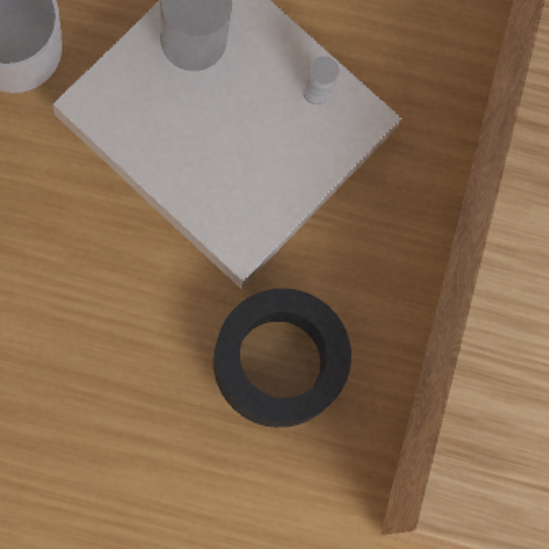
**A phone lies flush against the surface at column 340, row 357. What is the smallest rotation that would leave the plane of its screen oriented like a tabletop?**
0°

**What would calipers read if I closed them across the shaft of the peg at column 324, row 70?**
0.4 inches

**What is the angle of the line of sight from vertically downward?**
14°

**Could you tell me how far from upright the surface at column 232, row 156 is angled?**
90°

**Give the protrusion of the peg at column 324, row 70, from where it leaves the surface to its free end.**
0.9 inches

